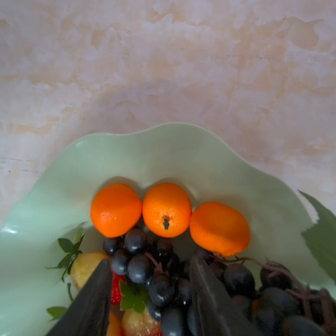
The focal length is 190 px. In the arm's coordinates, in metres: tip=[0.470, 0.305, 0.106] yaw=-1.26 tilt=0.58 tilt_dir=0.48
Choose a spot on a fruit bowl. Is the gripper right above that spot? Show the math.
Fruit bowl: at (150, 139)
Going straight down, the gripper lands at: (156, 235)
Error right in the image ≈ -0.002 m
Error up in the image ≈ 0.067 m
Image right, in the arm's axes = (cos(yaw), sin(yaw)) = (cos(-1.26), sin(-1.26)) = (0.306, -0.952)
Image up, in the arm's axes = (-sin(yaw), cos(yaw)) = (0.952, 0.306)
Move = error right × image right + error up × image up = -0.002 × (0.306, -0.952) + 0.067 × (0.952, 0.306) = (0.063, 0.022) m
Goal = tip + move = (0.470, 0.305) + (0.063, 0.022) = (0.533, 0.327) m
Length of the move = √(0.063² + 0.022²) = 0.067 m
Lined up (within 0.02 m)? 0.067 ≥ 0.02, so no
